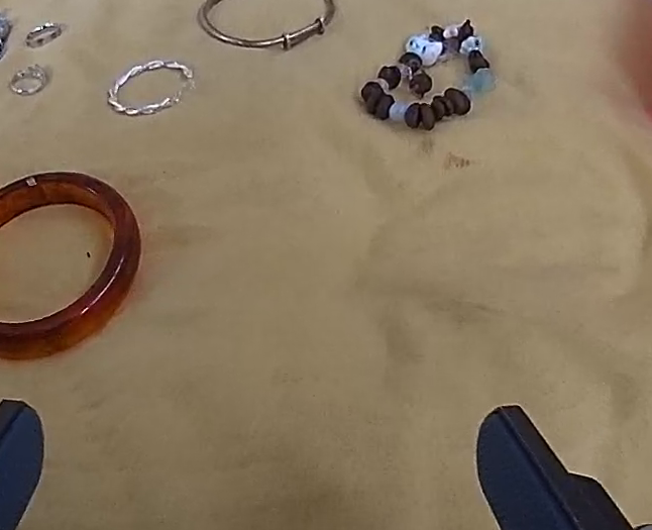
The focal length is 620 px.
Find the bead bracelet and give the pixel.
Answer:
(429, 85)

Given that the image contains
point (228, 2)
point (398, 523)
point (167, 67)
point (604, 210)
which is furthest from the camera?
point (228, 2)

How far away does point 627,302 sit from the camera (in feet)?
0.64

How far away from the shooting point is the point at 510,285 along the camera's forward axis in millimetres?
199

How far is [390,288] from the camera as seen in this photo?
19.9 cm

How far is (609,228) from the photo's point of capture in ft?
0.69

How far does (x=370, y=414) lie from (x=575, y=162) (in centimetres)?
13.2

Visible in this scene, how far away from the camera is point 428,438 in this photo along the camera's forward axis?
0.17 metres

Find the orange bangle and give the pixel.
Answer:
(40, 266)

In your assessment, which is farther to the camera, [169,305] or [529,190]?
[529,190]

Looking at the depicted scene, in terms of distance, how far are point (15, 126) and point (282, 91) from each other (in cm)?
12.0

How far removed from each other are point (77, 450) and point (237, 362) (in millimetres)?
55

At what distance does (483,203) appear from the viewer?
0.22 m

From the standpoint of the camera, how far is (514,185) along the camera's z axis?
0.23 m

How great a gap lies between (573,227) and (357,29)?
0.476 feet

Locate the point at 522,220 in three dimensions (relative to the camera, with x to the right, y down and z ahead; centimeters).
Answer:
(7.0, -1.5, 21.4)

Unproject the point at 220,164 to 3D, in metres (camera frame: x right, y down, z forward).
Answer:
(-0.040, -0.038, 0.233)

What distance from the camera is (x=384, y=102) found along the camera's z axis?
0.806 ft

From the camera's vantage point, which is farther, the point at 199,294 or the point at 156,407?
the point at 199,294
